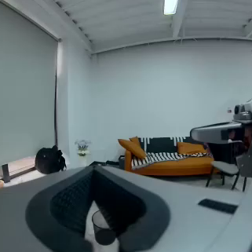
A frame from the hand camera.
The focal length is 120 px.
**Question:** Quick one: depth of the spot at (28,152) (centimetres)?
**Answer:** Depth: 114.8 centimetres.

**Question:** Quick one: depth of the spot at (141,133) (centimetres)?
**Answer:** Depth: 257.0 centimetres.

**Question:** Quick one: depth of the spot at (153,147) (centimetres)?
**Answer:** Depth: 246.5 centimetres.

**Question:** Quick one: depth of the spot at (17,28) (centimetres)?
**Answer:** Depth: 72.3 centimetres.

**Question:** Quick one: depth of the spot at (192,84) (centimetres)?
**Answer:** Depth: 235.3 centimetres.

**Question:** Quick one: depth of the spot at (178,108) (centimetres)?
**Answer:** Depth: 243.1 centimetres.

